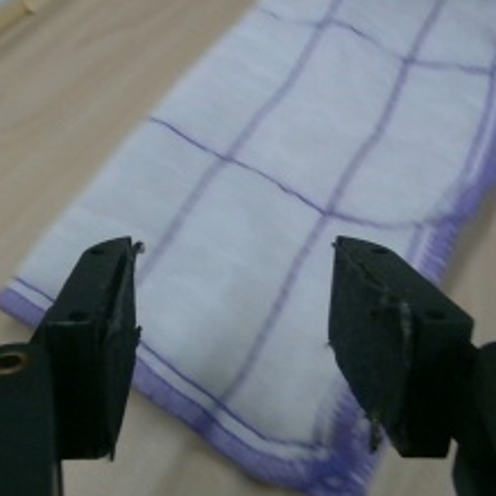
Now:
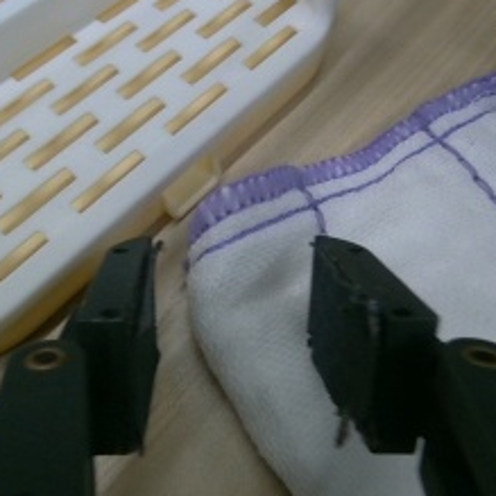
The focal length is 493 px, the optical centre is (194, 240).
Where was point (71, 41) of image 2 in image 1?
out of view
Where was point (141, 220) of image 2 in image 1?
[12, 9]
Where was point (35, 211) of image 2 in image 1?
out of view
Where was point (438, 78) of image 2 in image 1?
out of view
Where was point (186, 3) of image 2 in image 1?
out of view
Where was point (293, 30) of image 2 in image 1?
out of view
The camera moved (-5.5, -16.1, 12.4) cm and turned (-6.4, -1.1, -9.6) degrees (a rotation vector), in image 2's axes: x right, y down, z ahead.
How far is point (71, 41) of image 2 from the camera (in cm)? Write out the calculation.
Same point in image 1: out of view, so can't triangulate
Depth by eye ≈ 14.3 cm
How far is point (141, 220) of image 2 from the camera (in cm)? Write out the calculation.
Same point in image 1: (12, 9)
Lens distortion: small
Corrected for the turn = (12, 9) rotated by (6.4, 1.1, 9.6) degrees = (59, -89)
Shift in y = -89 - 220 = -309 px
Pixels from centre = -89 - 240 = -329 px
Depth = (focal length × move down - pixels from centre × move ahead) / shift = (493 × (-16.1) - (-329) × 12.4) / (-309) = (-7937.3 - (-4079.6)) / (-309) = -3857.7 / (-309) = 12.5 cm
